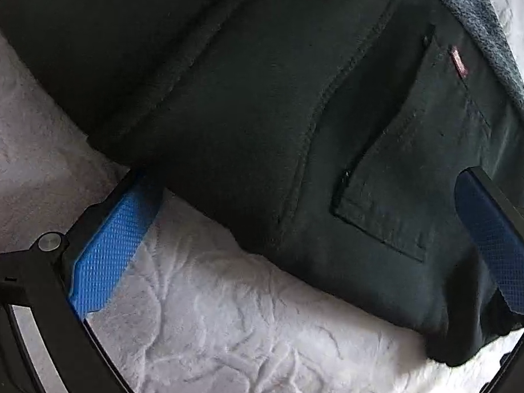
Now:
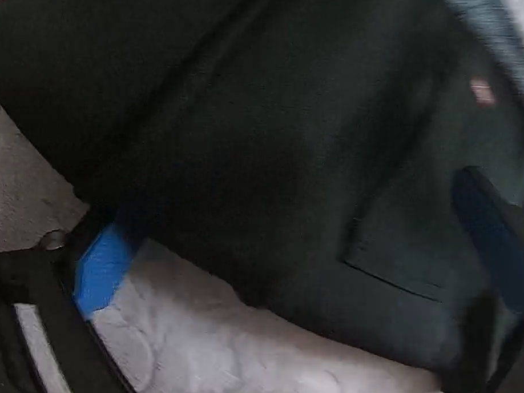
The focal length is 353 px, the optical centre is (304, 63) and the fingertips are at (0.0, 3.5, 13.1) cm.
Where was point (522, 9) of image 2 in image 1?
out of view
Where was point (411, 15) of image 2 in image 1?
out of view
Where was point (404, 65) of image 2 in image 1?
[388, 34]
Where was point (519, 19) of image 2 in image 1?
[494, 0]
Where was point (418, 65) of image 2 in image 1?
[400, 34]
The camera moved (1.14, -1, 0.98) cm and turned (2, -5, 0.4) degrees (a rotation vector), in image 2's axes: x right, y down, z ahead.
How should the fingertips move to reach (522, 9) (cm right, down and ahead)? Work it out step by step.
Same point in image 1: out of view, so can't triangulate
Depth by eye: about 21.1 cm
Right of the camera: about 15.3 cm
Down from the camera: about -3.8 cm
Offset = (right, down, depth) - fingertips = (15.3, -3.8, 21.1) - (0.0, 3.5, 13.1) = (15.3, -7.3, 8.0) cm
Would closing now pinch that exact spot? no
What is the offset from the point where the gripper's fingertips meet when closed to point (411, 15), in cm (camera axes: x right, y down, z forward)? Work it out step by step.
Same point in image 1: out of view, so can't triangulate
Depth by eye: about 14.3 cm
Right of the camera: about 4.5 cm
Down from the camera: about -2.0 cm
Offset = (right, down, depth) - fingertips = (4.5, -2.0, 14.3) - (0.0, 3.5, 13.1) = (4.5, -5.5, 1.2) cm
Would closing now pinch that exact spot? no
